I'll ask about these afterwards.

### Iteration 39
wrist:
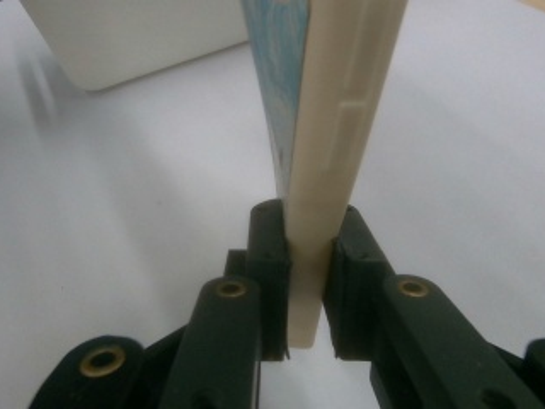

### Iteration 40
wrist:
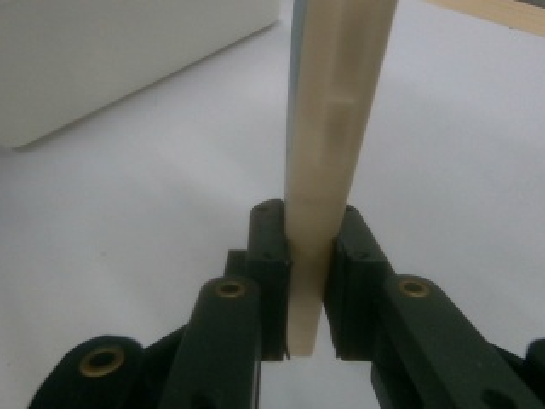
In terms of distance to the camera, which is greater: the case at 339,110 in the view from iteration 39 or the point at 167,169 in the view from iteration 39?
the point at 167,169 in the view from iteration 39

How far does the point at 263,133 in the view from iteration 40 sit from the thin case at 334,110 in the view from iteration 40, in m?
0.196 metres

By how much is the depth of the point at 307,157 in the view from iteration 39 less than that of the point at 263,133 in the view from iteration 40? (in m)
0.186 metres

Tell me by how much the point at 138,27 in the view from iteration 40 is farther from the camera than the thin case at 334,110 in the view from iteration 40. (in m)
0.197 metres

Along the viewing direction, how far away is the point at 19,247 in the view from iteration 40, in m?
0.214 metres

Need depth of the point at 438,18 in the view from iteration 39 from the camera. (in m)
0.319 metres

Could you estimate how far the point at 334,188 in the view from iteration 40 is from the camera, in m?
0.074 metres

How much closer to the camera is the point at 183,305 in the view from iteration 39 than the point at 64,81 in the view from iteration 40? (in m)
0.075 metres

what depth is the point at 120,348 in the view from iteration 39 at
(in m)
0.059 metres

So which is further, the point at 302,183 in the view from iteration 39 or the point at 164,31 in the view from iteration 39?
the point at 164,31 in the view from iteration 39

